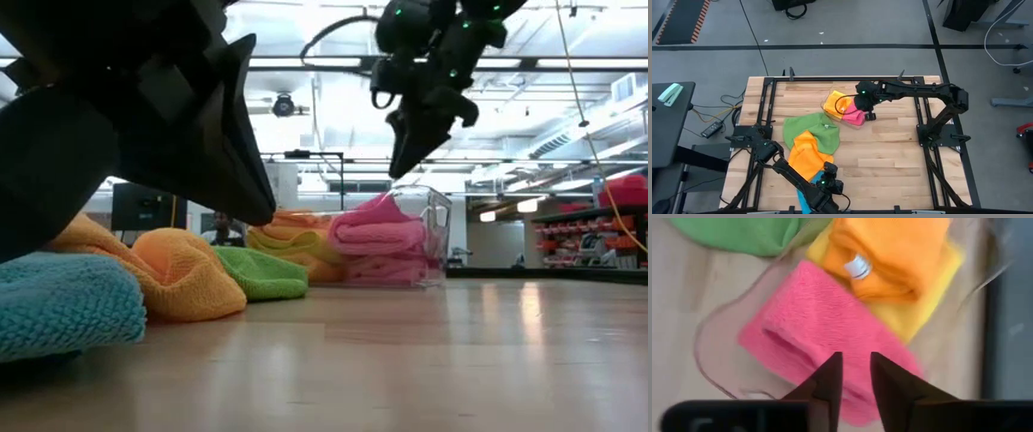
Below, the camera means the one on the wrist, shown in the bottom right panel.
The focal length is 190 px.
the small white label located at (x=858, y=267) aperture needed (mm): 20
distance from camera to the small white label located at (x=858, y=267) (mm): 169
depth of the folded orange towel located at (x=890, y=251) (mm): 176
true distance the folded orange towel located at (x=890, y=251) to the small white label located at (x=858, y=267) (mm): 36
